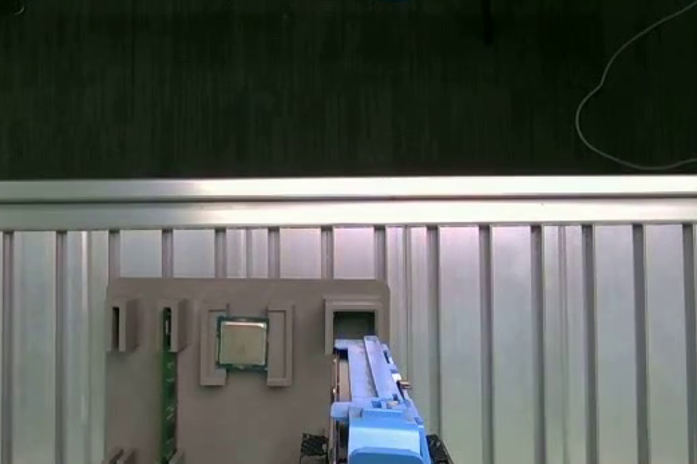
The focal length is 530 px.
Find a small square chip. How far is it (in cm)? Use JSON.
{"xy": [241, 351], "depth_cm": 37.1}
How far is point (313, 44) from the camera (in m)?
1.232
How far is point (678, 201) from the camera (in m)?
0.404
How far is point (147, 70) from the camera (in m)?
1.218
